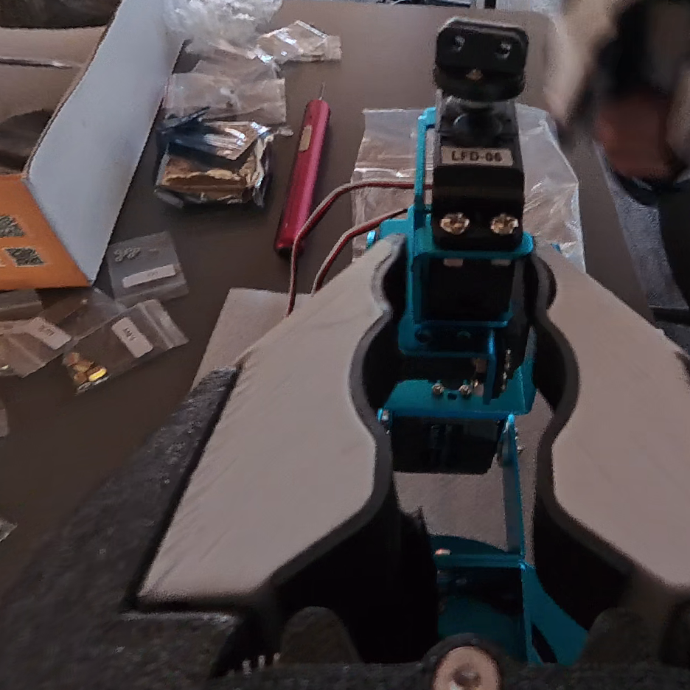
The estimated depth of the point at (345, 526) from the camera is 7.2cm.
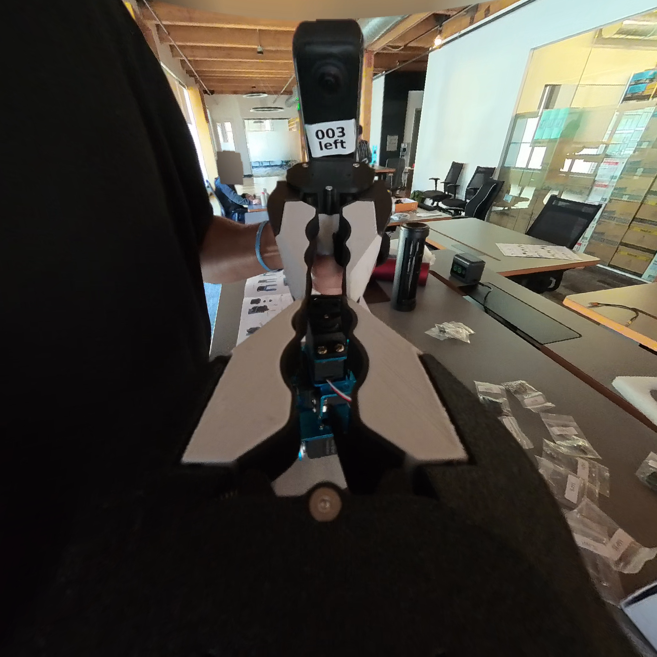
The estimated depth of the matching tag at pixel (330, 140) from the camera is 22.4cm.
